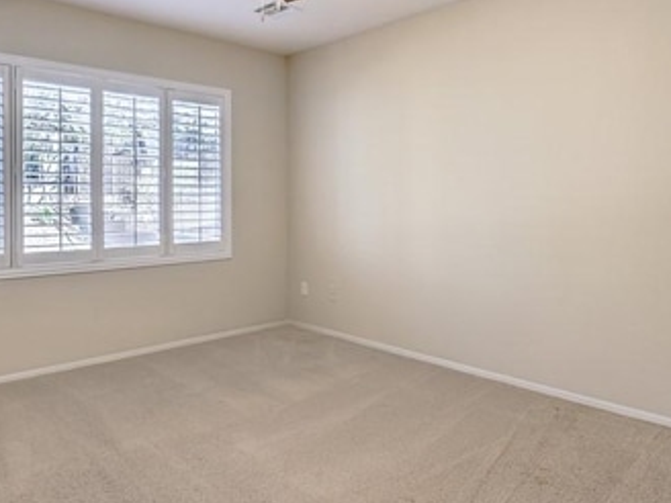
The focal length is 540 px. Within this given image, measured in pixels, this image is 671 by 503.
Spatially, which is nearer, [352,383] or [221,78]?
[352,383]

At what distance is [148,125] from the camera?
4.26 m

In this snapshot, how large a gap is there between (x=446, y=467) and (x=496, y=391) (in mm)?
1146

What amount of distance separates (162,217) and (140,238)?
26 centimetres

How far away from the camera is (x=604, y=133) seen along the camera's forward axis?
3.29 metres

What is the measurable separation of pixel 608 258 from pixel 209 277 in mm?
3104

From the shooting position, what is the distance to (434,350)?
4.29 metres

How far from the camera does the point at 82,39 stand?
3829 millimetres

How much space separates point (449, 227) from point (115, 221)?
256cm

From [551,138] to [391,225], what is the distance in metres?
1.45

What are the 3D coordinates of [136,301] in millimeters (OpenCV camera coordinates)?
(-1617, 387, 4319)

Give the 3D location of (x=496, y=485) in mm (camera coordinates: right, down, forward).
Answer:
(686, 1006, 2533)

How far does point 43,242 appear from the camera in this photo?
375 cm

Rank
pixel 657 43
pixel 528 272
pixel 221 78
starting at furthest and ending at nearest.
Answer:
1. pixel 221 78
2. pixel 528 272
3. pixel 657 43

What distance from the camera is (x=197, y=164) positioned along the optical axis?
15.2ft

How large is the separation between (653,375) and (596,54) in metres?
1.88

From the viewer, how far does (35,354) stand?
381 centimetres

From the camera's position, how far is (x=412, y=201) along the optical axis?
4.34m

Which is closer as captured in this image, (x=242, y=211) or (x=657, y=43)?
(x=657, y=43)

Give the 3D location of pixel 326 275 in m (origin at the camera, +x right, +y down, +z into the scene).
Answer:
(-0.11, 0.20, 5.10)

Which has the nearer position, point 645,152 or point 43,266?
point 645,152

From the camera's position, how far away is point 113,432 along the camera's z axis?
9.69 feet

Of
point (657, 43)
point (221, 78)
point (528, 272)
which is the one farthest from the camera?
point (221, 78)
